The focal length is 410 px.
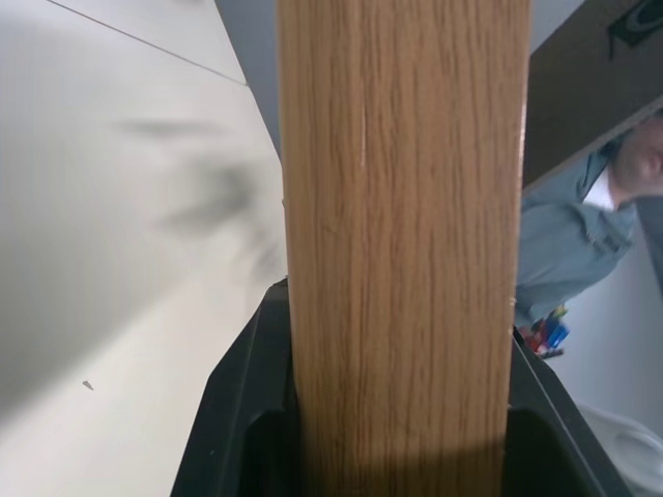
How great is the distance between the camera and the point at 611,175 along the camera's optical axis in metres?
0.925

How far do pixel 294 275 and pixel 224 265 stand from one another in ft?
0.988

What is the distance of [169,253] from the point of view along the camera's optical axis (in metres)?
0.285

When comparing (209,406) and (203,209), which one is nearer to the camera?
(209,406)

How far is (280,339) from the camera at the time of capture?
0.071m

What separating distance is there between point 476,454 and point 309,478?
0.026 metres

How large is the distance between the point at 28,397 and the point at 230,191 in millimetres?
275

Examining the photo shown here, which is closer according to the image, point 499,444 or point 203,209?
point 499,444

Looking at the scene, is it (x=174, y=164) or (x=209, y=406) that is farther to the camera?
(x=174, y=164)

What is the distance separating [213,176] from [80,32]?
151mm

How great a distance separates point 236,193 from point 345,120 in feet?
1.250

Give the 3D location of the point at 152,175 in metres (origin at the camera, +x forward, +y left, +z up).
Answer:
(0.297, 0.130, 0.055)

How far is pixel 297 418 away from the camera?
6.3 cm

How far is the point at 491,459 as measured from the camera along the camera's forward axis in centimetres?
6.0

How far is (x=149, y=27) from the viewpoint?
0.365 metres

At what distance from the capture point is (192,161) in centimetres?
35.7

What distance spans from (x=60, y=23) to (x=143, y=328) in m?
0.204

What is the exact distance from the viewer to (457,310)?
2.30 inches

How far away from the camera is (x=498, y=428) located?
6.0 cm

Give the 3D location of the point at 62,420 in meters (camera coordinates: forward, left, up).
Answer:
(0.176, 0.117, -0.075)

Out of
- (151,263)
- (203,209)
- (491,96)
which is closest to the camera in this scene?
(491,96)

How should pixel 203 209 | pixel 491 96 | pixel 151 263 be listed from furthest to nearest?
pixel 203 209, pixel 151 263, pixel 491 96

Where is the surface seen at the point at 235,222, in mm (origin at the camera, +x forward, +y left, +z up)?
(398, 93, 28)
